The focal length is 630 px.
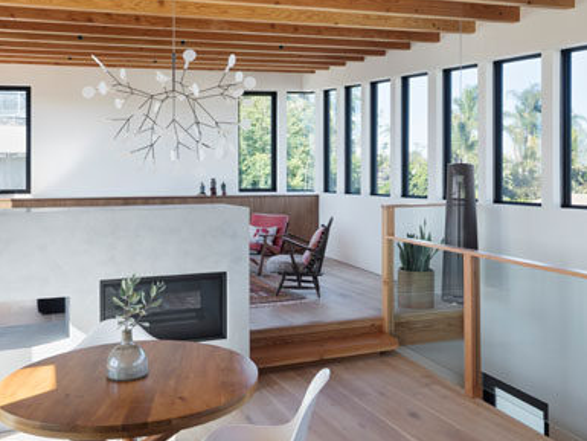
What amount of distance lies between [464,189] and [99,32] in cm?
394

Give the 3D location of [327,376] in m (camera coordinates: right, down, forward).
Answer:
(0.14, 0.65, 2.70)

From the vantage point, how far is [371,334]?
5.72 metres

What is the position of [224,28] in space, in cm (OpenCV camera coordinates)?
(-68, -188, 610)

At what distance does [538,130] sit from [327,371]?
4209 millimetres

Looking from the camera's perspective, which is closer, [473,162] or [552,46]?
[552,46]

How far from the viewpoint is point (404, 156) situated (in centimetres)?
786

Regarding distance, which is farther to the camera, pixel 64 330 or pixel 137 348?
pixel 64 330

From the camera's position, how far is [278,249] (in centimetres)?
753

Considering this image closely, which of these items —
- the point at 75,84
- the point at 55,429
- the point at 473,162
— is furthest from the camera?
the point at 75,84

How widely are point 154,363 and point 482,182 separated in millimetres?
4588

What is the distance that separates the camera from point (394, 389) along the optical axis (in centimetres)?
472

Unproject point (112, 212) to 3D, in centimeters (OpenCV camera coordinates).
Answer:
(-125, -6, 431)

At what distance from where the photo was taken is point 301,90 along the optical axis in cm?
952

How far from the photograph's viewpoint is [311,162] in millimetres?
9571

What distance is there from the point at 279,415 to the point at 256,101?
19.7 feet

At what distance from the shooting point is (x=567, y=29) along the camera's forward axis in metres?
5.50

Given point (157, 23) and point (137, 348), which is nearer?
point (137, 348)

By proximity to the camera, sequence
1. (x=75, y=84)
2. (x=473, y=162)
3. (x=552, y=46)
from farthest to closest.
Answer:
(x=75, y=84) > (x=473, y=162) > (x=552, y=46)

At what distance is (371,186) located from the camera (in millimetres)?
8405

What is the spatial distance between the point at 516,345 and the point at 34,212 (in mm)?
3322

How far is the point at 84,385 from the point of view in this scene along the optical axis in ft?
8.65

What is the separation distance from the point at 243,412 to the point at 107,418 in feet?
7.13
